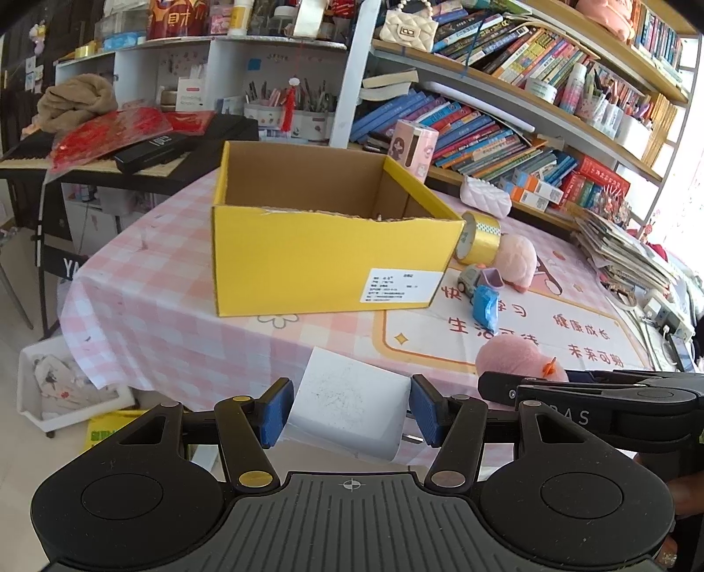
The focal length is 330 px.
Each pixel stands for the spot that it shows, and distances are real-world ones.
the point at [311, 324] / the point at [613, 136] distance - 34.5 in
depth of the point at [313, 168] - 16.8 in
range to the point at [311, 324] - 12.5 in
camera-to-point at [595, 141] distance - 24.7 in
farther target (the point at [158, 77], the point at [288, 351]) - the point at [158, 77]
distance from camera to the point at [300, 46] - 28.5 in
